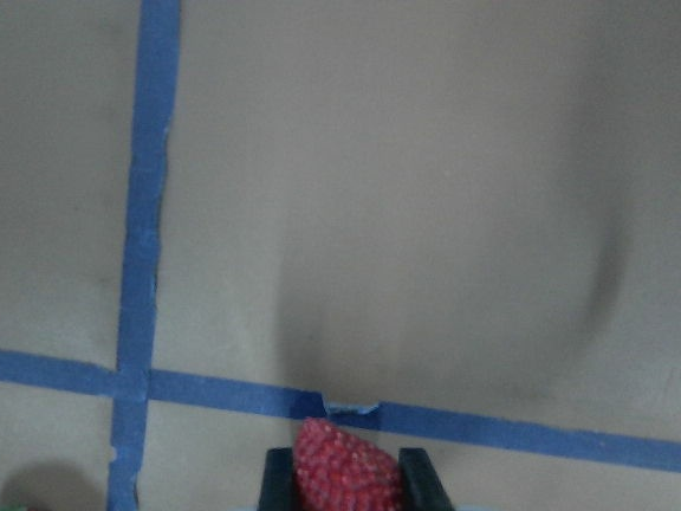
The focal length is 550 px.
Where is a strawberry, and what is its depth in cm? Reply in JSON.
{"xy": [348, 482], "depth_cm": 13.0}
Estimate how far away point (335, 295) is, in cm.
14.7
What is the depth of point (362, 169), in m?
0.138
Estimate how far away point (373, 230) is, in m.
0.142
